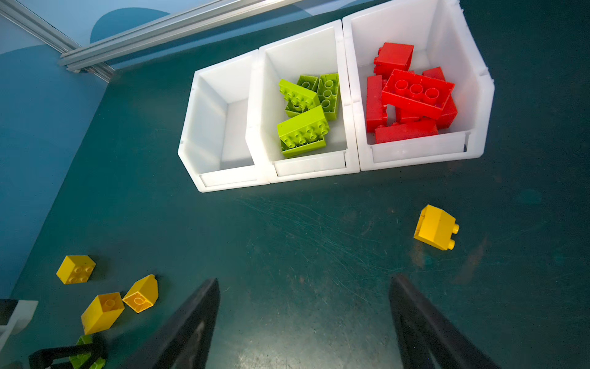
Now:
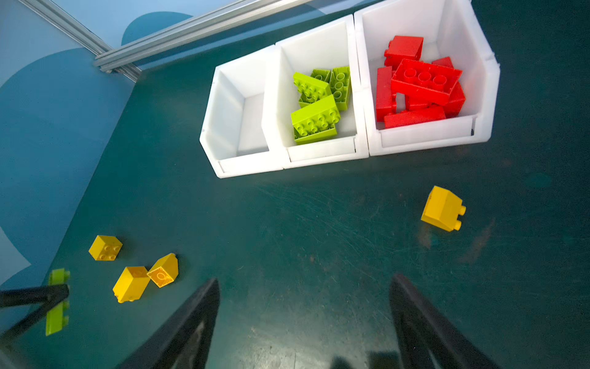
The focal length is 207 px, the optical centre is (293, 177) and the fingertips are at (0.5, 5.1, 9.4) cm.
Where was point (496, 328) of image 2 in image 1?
[491, 351]
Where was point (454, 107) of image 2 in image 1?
[446, 120]
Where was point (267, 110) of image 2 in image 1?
[251, 121]
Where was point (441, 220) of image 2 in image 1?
[435, 240]
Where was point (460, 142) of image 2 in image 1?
[453, 158]
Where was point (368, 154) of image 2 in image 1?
[359, 169]
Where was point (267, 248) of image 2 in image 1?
[254, 268]
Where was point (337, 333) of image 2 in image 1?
[329, 359]
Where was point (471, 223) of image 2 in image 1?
[464, 242]
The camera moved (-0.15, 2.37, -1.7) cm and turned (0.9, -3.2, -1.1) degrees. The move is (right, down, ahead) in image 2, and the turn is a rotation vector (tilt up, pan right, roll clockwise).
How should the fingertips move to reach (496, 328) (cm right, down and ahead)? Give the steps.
Match in image 1: (491, 351)
Lens distortion: small
Without the rotation = (491, 351) rotated by (-0.9, 3.2, 1.1) degrees = (514, 371)
Parallax in y = 371 - 328 = 43 px
Pixels from centre = 371 - 177 = 194 px
Depth = (focal length × move down - pixels from centre × move ahead) / parallax = (207 × 2.37 - 194 × (-1.7)) / 43 = (490.59 - (-329.8)) / 43 = 820.39 / 43 = 19.1 cm
Right of the camera ≈ 18.7 cm
Down from the camera ≈ 13.0 cm
From the fingertips = (right, down, depth) - fingertips = (18.7, 13.0, 19.1) - (0.5, 5.1, 9.4) = (18.2, 7.9, 9.7) cm
Between the fingers? no
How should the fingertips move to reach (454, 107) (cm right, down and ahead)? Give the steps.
Match in image 1: (446, 120)
Lens distortion: small
Without the rotation = (446, 120) rotated by (-0.9, 3.2, 1.1) degrees = (465, 124)
Parallax in y = 124 - 107 = 17 px
Pixels from centre = 124 - 177 = -53 px
Depth = (focal length × move down - pixels from centre × move ahead) / parallax = (207 × 2.37 - (-53) × (-1.7)) / 17 = (490.59 - 90.1) / 17 = 400.49 / 17 = 23.6 cm
Right of the camera ≈ 18.4 cm
Down from the camera ≈ -7.4 cm
From the fingertips = (right, down, depth) - fingertips = (18.4, -7.4, 23.6) - (0.5, 5.1, 9.4) = (17.9, -12.5, 14.2) cm
Between the fingers? no
